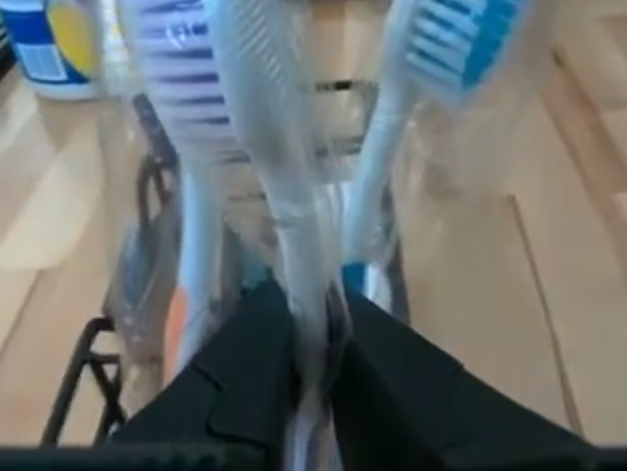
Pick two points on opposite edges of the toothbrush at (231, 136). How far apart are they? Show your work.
Physical size ≈ 2.1 cm
Edges: (180, 154), (309, 111)
Size in the image = √((309 - 180)² + (154 - 111)²) = 136 px
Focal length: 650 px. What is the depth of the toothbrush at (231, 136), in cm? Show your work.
Depth = focal length × physical size / size in the image = 650 × 2.1 / 136 = 10.0 cm
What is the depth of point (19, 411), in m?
0.25
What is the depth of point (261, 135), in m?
0.09
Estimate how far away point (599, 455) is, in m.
0.04
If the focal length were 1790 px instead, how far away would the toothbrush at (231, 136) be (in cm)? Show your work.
Depth = focal length × physical size / size in the image = 1790 × 2.1 / 136 = 27.6 cm
